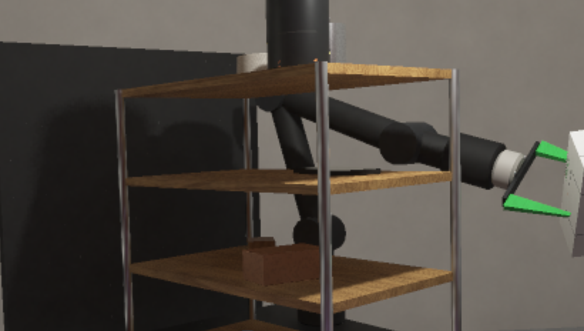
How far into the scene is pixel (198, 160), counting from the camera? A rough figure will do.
Roughly 1.49 meters
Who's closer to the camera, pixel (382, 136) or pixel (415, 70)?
Pixel (415, 70)
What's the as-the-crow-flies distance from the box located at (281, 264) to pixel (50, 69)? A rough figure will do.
Roughly 0.58 meters
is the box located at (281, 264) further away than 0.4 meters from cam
Yes
